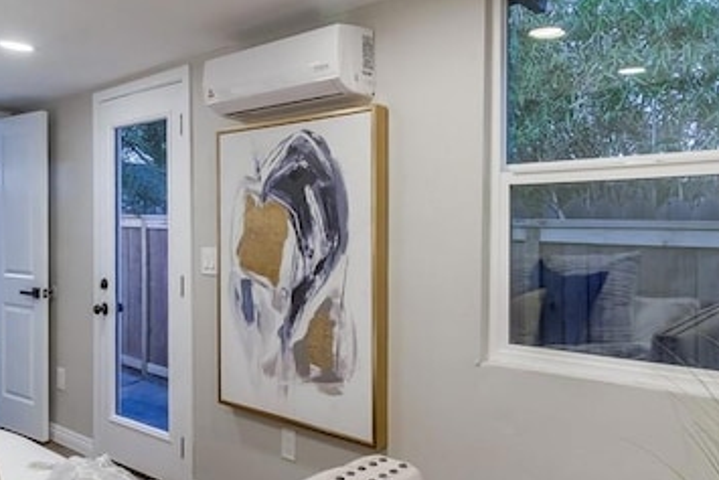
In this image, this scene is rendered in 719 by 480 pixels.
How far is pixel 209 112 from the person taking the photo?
3.06 meters

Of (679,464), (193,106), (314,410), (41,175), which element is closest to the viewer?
(679,464)

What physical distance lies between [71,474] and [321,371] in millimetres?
1128

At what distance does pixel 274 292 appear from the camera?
2.67 m

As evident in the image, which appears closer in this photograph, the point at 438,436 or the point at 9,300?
the point at 438,436

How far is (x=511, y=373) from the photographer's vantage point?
81.2 inches

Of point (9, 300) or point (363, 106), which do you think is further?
point (9, 300)

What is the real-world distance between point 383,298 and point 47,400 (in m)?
2.75

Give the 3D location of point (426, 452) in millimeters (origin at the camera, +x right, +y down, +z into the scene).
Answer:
(228, 735, 2271)

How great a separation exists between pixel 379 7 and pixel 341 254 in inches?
36.3

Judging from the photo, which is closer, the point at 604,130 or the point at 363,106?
the point at 604,130

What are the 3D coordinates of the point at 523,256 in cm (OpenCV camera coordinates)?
(53, 5, 214)

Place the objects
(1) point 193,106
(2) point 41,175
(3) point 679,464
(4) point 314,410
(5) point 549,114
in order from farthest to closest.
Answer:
(2) point 41,175 → (1) point 193,106 → (4) point 314,410 → (5) point 549,114 → (3) point 679,464

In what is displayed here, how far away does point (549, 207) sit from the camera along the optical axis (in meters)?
2.08

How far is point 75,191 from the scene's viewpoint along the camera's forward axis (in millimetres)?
3898

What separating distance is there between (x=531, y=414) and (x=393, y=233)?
2.52 feet

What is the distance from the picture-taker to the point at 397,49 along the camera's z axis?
2347 mm

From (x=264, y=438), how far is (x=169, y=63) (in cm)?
188

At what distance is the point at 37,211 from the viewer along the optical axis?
13.1ft

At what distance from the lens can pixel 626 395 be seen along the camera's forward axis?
1841 mm

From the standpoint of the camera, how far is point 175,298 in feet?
10.7

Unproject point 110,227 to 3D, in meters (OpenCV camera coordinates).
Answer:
(-1.40, -0.07, 3.63)

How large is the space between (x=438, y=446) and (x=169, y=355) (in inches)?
65.4
